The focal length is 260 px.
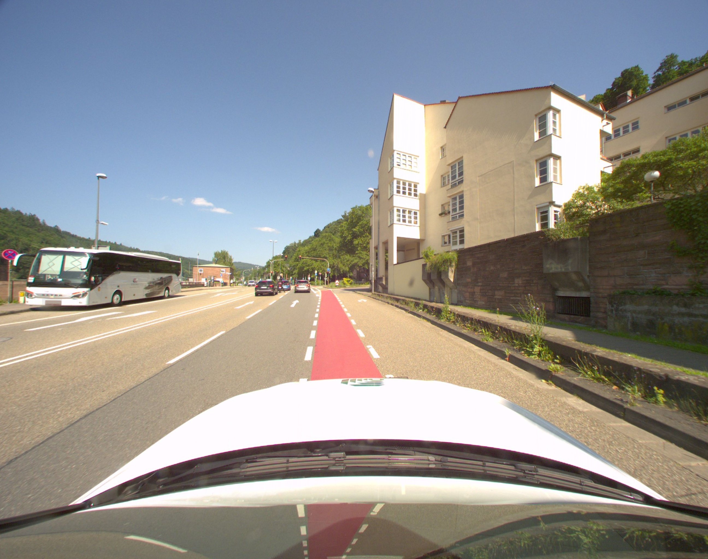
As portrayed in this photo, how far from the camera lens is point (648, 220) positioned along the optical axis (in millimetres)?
6484

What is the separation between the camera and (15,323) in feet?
34.2

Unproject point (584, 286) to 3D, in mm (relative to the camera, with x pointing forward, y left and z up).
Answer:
(7955, -6785, -262)

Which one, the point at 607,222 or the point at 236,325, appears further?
the point at 236,325

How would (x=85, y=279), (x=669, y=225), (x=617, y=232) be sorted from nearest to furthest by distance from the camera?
(x=669, y=225) < (x=617, y=232) < (x=85, y=279)

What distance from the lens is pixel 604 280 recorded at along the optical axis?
7.41m

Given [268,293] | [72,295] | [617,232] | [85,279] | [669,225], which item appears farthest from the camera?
[268,293]

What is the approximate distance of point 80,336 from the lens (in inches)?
305

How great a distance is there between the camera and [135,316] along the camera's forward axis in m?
12.2

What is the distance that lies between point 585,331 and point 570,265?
7.37 feet

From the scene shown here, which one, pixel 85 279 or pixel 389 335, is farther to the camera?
pixel 85 279

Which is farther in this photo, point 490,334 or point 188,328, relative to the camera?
point 188,328

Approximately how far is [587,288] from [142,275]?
83.8 feet

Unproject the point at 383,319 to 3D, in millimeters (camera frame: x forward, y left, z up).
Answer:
(10189, -956, -1576)

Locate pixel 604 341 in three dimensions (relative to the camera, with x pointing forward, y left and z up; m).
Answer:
(5.53, -5.14, -1.32)

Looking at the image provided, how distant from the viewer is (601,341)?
220 inches

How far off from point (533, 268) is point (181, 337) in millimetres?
11772

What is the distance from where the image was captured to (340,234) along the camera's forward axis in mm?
65563

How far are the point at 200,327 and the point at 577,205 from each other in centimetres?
1890

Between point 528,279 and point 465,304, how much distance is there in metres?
3.94

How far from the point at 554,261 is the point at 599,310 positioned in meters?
1.81

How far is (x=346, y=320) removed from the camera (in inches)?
389

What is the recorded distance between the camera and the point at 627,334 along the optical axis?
6210mm
